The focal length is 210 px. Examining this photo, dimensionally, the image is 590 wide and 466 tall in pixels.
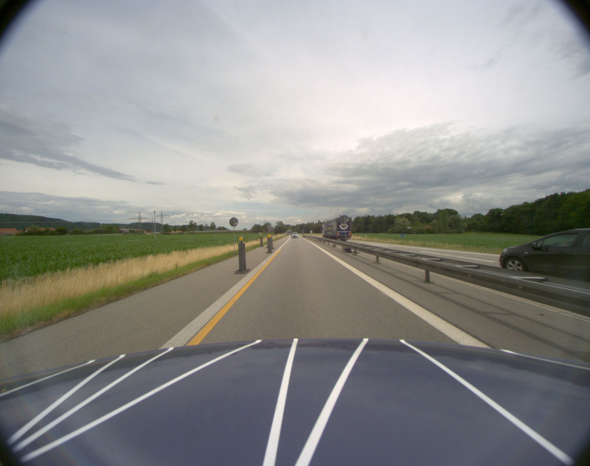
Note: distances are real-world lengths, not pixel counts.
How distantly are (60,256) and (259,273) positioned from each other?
29.0 meters

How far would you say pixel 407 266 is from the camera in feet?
22.7

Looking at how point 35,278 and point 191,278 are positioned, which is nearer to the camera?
point 191,278

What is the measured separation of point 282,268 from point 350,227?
25.2 meters

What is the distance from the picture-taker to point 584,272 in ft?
18.1

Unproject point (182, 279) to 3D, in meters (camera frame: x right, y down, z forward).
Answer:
(-4.47, 1.72, 8.15)

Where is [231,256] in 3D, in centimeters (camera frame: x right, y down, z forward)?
(-461, 149, 1472)

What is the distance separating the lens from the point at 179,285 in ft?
23.0

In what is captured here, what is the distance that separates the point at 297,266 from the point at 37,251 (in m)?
38.0

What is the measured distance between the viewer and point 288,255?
15295 mm

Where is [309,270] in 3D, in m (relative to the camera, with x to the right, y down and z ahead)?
(0.59, 1.54, 9.07)

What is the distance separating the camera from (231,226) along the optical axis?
16696mm

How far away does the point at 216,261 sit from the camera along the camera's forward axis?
1228 centimetres

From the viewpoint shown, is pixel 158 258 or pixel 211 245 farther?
pixel 211 245

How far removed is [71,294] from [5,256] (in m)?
29.4

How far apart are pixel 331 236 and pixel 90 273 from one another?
33234 mm

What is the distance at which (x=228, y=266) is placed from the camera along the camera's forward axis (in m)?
10.9

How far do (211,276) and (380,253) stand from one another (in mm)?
7263

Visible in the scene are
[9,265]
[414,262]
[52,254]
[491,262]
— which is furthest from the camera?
[52,254]

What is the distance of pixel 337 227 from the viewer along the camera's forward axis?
1349 inches

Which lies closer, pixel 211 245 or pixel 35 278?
pixel 35 278

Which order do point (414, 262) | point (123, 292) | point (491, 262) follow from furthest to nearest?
1. point (491, 262)
2. point (414, 262)
3. point (123, 292)

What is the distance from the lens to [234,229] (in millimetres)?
16655
